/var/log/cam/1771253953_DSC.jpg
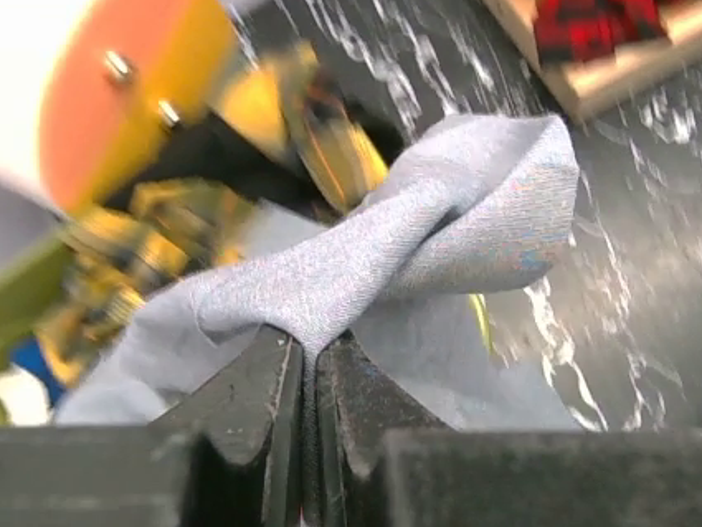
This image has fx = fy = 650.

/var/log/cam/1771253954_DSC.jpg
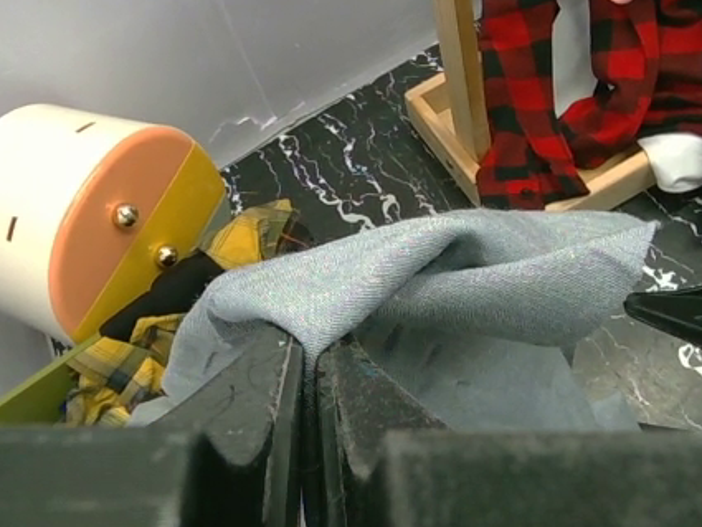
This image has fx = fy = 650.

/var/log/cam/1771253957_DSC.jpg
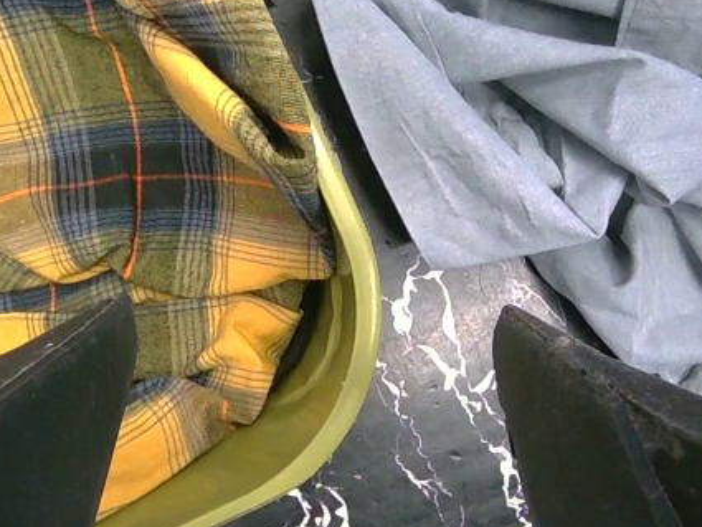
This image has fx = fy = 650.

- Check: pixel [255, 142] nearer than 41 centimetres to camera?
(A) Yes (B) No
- (A) Yes
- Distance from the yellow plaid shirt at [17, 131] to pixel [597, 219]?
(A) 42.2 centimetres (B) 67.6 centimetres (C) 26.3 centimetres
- (C) 26.3 centimetres
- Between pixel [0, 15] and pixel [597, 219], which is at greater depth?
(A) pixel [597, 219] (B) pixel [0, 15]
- (A) pixel [597, 219]
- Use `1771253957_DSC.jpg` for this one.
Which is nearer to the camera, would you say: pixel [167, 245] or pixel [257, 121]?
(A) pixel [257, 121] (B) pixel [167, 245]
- (A) pixel [257, 121]
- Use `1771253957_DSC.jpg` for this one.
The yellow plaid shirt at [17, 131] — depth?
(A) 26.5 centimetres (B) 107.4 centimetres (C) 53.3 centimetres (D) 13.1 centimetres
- (A) 26.5 centimetres
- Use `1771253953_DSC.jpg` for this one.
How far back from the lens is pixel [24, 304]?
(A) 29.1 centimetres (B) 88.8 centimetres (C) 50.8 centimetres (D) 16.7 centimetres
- (C) 50.8 centimetres
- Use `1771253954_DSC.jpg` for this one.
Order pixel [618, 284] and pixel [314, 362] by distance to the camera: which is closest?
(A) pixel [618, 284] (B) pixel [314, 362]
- (B) pixel [314, 362]
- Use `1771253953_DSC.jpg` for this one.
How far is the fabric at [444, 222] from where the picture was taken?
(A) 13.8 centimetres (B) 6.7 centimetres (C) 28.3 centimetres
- (A) 13.8 centimetres
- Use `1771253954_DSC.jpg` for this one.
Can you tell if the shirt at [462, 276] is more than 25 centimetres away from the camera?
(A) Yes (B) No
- (B) No
